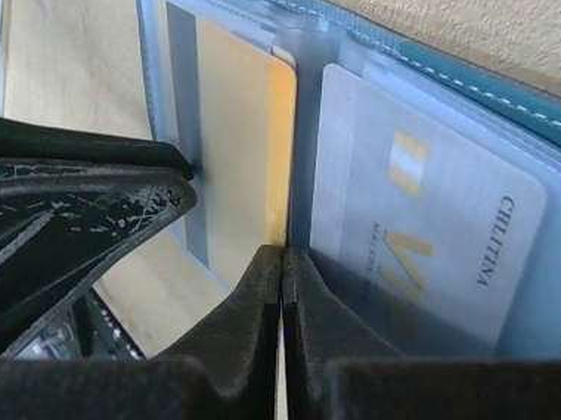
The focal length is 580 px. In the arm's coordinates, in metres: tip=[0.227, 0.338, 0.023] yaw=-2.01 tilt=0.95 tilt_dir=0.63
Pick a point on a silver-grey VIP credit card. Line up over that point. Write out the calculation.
Silver-grey VIP credit card: at (425, 221)
Spot straight below the gripper: (315, 239)
Offset right in the image ~ 0.043 m
Offset up in the image ~ 0.030 m
Image right, in the arm's axes = (cos(yaw), sin(yaw)) = (cos(-2.01), sin(-2.01)) = (-0.425, -0.905)
Image up, in the arm's axes = (-sin(yaw), cos(yaw)) = (0.905, -0.425)
Move = offset right * image right + offset up * image up = 0.043 * (-0.425, -0.905) + 0.030 * (0.905, -0.425) = (0.009, -0.052) m
Goal = tip + move = (0.227, 0.338) + (0.009, -0.052) = (0.236, 0.286) m
Length of the move = sqrt(0.009**2 + (-0.052)**2) = 0.053 m
Lined up before the move (within 0.02 m)? 0.053 >= 0.02, so no
